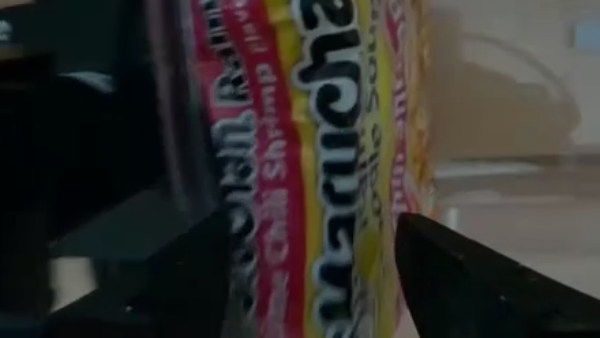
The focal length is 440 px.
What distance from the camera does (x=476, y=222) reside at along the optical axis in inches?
7.77

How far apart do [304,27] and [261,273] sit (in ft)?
0.176

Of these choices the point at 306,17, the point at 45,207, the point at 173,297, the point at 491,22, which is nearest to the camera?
the point at 173,297

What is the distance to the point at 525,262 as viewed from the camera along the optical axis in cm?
19.7

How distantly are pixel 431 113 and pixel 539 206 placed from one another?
5.9cm

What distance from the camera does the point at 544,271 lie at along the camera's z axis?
19.6 cm

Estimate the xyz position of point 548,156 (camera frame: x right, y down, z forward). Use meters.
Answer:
(0.101, -0.005, 0.183)

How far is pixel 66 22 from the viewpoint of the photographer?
0.584 feet

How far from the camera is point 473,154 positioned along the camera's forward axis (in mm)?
190

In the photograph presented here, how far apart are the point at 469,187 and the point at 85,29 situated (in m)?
0.175

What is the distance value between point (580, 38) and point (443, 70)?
49 millimetres

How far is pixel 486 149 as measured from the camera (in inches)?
7.39

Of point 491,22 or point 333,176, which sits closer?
point 333,176

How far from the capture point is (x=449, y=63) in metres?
0.182

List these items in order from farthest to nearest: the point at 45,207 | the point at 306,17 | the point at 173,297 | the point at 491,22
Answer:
the point at 491,22, the point at 45,207, the point at 306,17, the point at 173,297

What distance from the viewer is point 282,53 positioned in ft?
0.298

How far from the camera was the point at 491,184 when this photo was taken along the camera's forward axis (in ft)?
0.627

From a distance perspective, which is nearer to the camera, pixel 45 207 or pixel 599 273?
pixel 45 207

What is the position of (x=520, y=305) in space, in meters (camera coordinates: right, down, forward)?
(0.031, 0.019, 0.063)

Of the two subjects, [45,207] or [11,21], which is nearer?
[45,207]

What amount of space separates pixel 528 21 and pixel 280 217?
5.36 inches

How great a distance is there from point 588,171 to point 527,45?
5.6cm

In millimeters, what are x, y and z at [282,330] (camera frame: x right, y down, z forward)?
(-4, 36, 101)
